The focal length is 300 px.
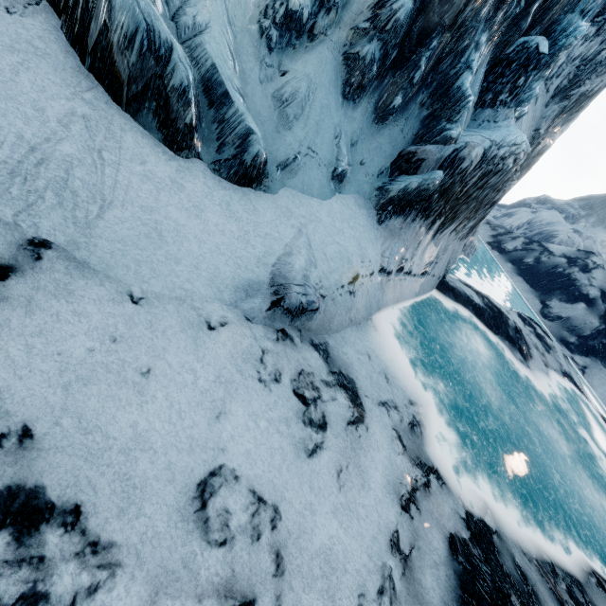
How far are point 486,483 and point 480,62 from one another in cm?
1276

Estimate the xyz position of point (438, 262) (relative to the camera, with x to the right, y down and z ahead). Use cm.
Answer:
(614, -182, 1370)

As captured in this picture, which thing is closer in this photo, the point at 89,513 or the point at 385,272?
the point at 89,513

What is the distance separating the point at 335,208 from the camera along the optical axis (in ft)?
28.0

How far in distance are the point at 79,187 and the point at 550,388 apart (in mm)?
22689

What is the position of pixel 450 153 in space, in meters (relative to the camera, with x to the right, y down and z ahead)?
(4.53, -4.58, 9.31)

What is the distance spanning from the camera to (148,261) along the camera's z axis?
4961 mm

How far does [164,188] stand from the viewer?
17.9 feet

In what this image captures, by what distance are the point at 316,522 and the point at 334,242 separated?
243 inches

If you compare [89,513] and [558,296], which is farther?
[558,296]

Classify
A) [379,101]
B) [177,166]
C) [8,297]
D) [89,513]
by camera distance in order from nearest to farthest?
1. [89,513]
2. [8,297]
3. [177,166]
4. [379,101]

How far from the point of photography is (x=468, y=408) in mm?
10609

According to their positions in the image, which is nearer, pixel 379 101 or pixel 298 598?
pixel 298 598

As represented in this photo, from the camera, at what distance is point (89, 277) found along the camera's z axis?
436cm

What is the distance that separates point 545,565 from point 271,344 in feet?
30.3

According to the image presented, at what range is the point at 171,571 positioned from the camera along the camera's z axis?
3172 millimetres

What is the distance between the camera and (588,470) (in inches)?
555

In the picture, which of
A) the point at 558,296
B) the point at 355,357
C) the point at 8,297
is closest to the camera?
the point at 8,297

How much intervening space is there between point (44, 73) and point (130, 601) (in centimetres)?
699

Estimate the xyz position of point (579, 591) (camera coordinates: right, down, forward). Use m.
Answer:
(7.13, 7.45, 7.83)

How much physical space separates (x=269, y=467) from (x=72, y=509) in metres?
2.36

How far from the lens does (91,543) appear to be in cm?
293

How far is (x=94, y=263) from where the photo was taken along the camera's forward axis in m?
4.49
